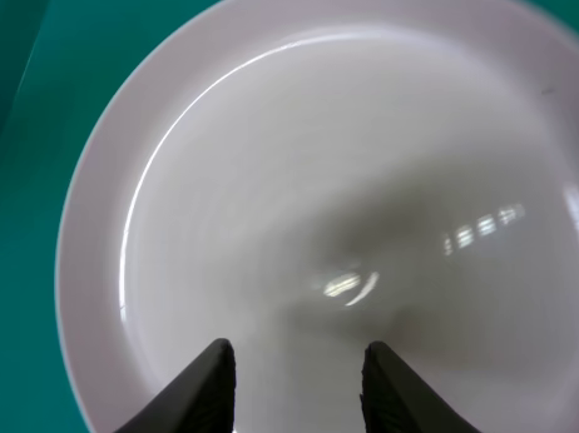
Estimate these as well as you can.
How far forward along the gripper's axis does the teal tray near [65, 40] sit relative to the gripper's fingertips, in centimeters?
12.9 cm
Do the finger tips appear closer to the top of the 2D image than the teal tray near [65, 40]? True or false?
False
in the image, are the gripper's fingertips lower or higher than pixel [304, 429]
Higher
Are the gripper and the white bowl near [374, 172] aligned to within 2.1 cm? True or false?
False
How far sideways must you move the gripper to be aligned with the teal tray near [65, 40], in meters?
0.107 m to the left
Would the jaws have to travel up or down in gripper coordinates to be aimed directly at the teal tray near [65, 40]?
Up
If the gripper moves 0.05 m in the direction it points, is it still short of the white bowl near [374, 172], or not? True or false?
True
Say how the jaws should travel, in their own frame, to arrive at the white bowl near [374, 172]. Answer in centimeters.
2.6 cm to the right / 2.6 cm up / 6.2 cm forward
